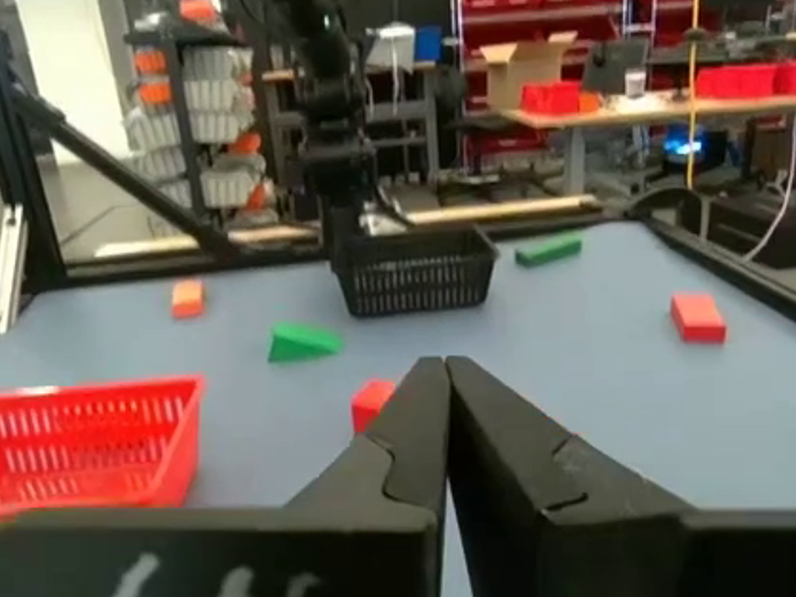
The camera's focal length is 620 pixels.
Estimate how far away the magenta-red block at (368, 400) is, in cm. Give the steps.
Physical size ≈ 3.3 cm
Edge pixels: (351, 421), (386, 380)
Size in pixels = sqrt((386 - 351)^2 + (421 - 380)^2) = 54 px
Depth = focal length * physical size / size in pixels = 620 * 3.3 / 54 = 37.9 cm
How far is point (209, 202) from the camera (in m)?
2.778
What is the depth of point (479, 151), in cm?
401.9
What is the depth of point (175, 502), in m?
0.325
